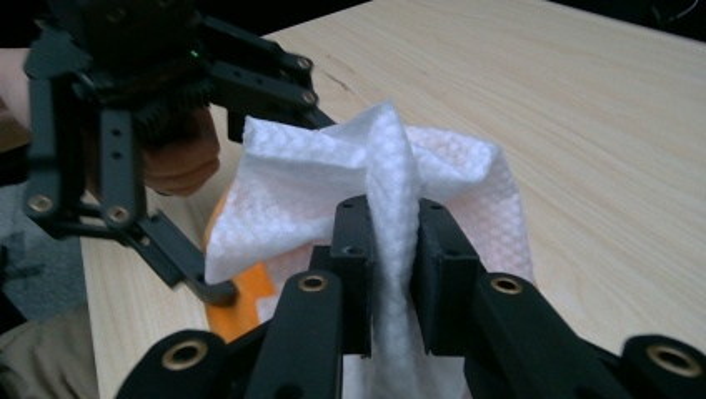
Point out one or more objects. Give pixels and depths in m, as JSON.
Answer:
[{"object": "wipe", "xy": [367, 175], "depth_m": 0.096}]

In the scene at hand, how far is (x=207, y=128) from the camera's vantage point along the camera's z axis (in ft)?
0.642

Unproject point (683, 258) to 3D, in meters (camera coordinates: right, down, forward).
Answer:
(0.194, 0.035, 0.211)

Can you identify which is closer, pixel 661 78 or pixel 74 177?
pixel 74 177

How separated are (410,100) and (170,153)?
236 millimetres

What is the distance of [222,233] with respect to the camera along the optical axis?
99 mm

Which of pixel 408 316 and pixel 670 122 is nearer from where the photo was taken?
pixel 408 316

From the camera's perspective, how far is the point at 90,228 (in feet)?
0.417

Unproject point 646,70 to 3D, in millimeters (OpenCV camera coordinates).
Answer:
(289, -127, 353)

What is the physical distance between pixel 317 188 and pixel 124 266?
8.02 inches

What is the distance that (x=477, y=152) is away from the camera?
0.106 m

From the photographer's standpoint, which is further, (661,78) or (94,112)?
(661,78)

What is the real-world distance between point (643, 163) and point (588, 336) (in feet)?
0.519

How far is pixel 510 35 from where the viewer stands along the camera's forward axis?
430 mm

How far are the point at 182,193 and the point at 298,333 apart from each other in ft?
0.593

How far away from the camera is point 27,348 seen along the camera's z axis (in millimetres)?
308

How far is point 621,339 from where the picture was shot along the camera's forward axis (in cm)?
18.3

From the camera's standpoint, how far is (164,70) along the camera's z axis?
15.3 centimetres
